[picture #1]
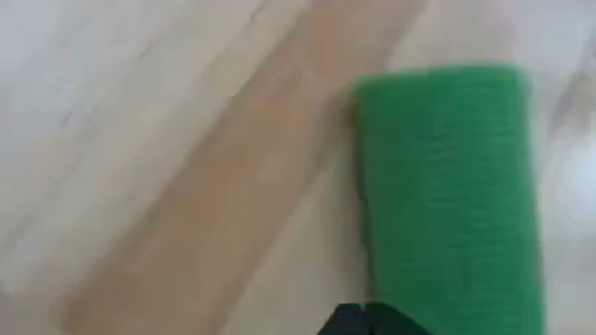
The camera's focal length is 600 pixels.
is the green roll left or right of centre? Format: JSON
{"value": "right"}
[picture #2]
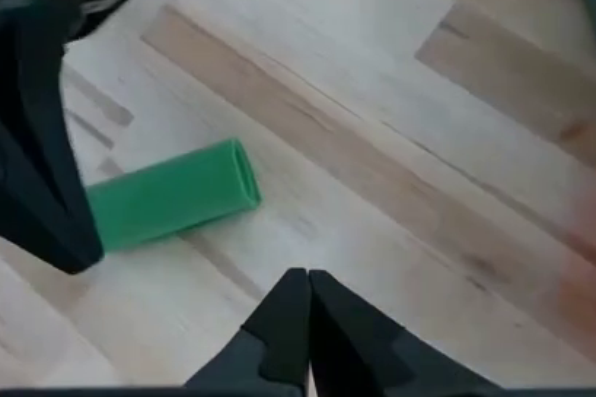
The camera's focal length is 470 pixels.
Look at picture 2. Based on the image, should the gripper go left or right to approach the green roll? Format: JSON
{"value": "left"}
